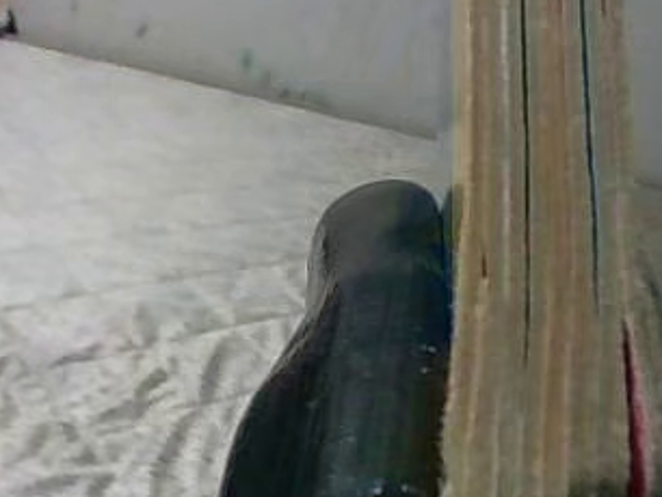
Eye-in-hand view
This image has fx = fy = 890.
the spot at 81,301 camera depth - 33.9 inches
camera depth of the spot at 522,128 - 2.5 inches
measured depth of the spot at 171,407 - 29.5 inches
